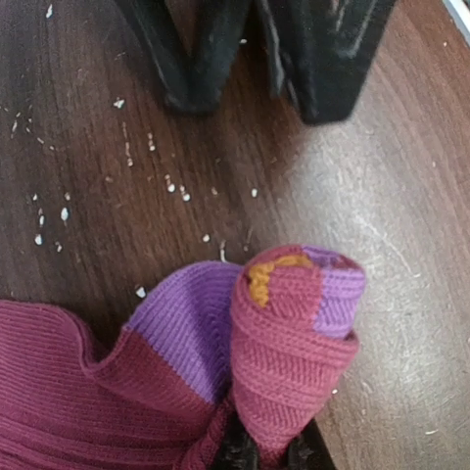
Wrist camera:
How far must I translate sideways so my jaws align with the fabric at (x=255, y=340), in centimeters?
0.4 cm left.

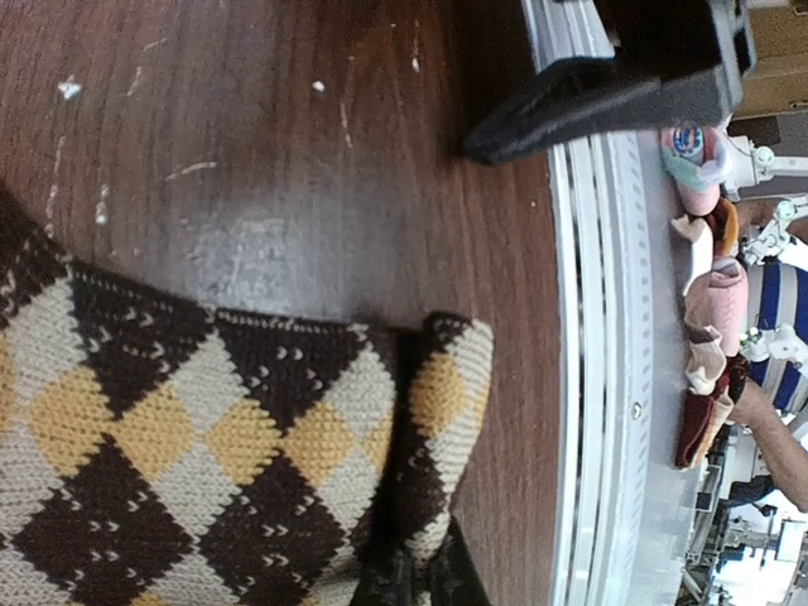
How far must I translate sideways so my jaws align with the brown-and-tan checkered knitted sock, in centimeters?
3.5 cm left.

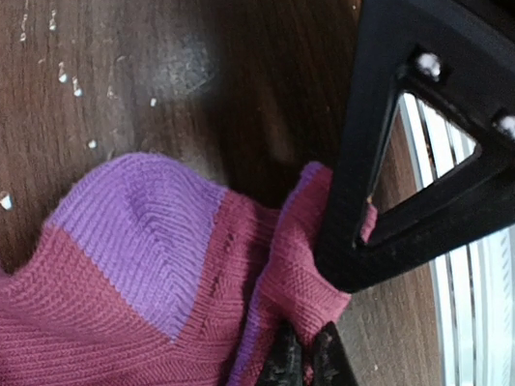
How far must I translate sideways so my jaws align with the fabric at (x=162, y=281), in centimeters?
3.5 cm left.

